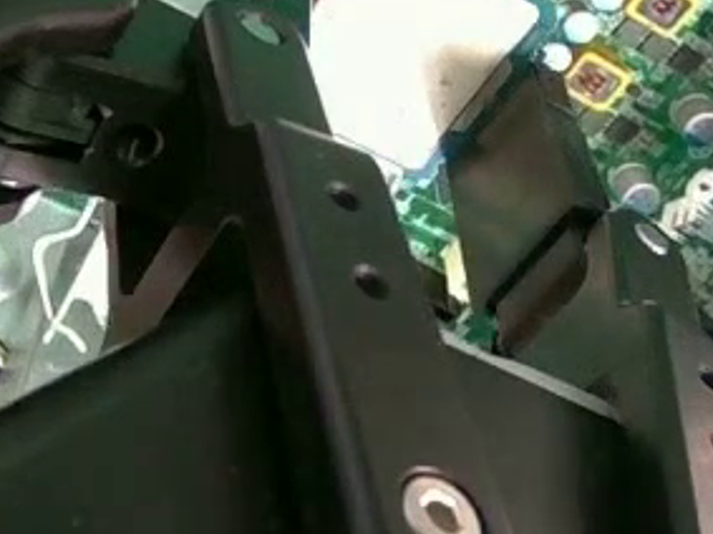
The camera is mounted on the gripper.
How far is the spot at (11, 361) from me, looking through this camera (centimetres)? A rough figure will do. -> 22
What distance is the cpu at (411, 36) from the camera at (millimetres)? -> 151
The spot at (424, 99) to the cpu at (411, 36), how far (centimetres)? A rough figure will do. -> 1
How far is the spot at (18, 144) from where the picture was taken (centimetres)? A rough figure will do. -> 11
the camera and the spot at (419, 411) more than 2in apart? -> yes
